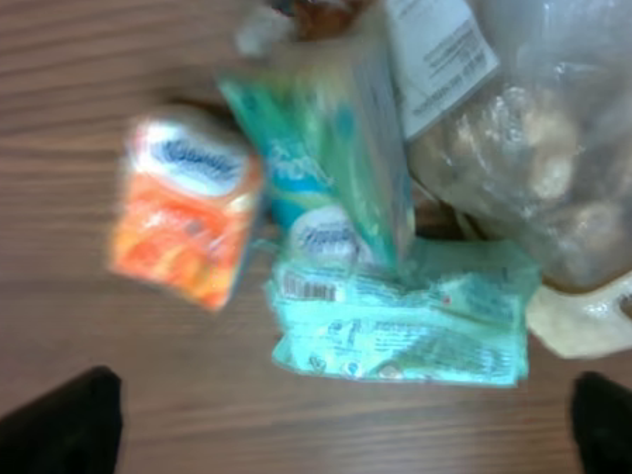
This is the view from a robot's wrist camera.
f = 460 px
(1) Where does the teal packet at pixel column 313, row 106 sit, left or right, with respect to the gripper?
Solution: left
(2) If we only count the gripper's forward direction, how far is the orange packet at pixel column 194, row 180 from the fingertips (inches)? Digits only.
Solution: 3.5
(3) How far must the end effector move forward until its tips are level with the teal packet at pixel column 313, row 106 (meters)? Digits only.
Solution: 0.060
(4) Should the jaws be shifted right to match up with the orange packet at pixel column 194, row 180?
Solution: Nope
